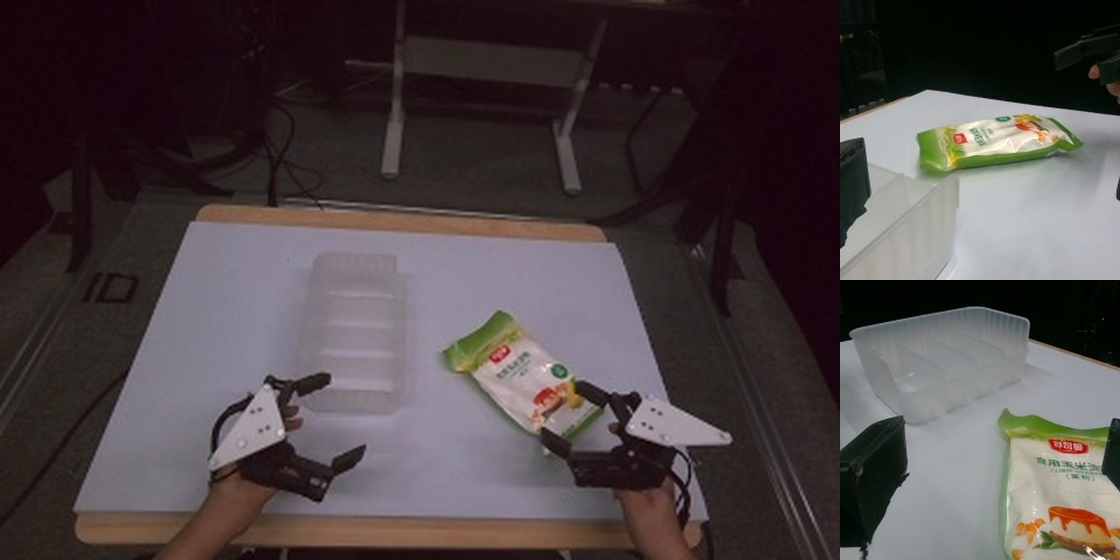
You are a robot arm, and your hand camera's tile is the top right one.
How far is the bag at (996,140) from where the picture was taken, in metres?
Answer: About 0.35 metres.
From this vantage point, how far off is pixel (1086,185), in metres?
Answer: About 0.31 metres.
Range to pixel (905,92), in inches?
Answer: About 64 inches.
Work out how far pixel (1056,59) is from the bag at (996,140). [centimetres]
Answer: About 13 centimetres.
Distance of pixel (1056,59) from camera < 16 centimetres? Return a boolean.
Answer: False
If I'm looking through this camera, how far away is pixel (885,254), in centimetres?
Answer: About 13 centimetres.
